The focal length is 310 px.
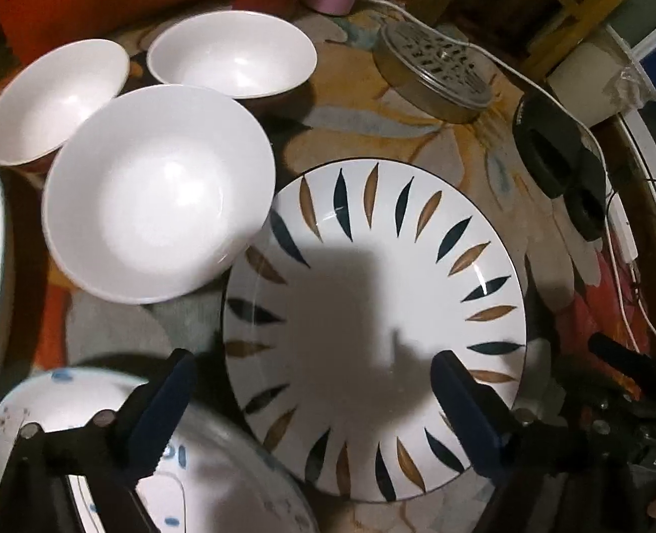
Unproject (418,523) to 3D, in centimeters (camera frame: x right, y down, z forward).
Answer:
(6.6, 17.9, 15.5)

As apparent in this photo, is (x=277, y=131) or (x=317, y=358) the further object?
(x=277, y=131)

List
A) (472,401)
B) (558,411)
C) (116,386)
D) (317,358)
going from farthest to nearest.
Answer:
(558,411)
(317,358)
(116,386)
(472,401)

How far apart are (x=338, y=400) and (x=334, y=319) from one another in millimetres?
47

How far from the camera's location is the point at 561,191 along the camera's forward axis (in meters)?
0.295

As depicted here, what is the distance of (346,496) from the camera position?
0.398 feet

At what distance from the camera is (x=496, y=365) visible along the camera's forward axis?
18.6 centimetres

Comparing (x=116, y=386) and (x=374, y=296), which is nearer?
(x=116, y=386)

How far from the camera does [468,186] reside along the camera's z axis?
0.250 metres

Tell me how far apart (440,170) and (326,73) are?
131 mm

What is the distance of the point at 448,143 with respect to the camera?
258 mm

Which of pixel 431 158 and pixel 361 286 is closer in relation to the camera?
pixel 361 286

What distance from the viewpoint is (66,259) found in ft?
0.312

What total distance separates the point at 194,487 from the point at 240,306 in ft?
0.332

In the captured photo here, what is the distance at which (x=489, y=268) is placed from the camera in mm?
203

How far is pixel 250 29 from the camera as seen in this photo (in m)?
0.173

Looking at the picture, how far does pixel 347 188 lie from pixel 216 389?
137mm

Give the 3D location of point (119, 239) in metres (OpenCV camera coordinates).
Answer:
(-0.108, -0.014, 0.134)

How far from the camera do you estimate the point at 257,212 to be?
5.04 inches

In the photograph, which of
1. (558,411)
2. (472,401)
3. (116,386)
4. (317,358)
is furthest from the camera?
(558,411)

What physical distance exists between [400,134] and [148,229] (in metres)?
0.205

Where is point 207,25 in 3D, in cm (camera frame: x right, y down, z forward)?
(-8.5, -17.5, 16.1)

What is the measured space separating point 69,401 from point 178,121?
0.505 feet
